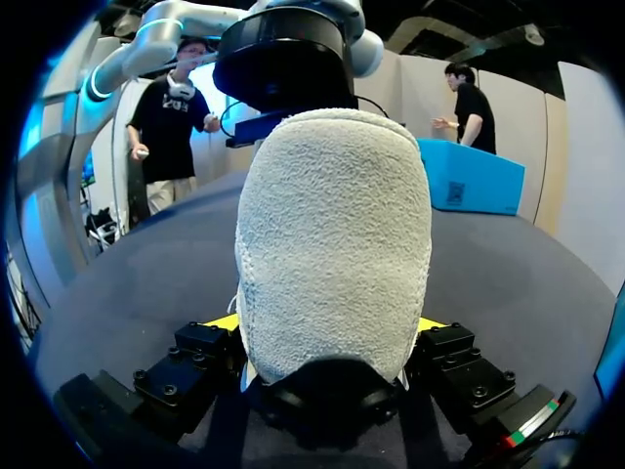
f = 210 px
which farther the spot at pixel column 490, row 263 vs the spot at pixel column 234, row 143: spot at pixel column 490, row 263
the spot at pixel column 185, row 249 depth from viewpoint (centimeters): 22.5
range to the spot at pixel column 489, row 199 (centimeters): 36.1
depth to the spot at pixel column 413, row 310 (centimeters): 5.9
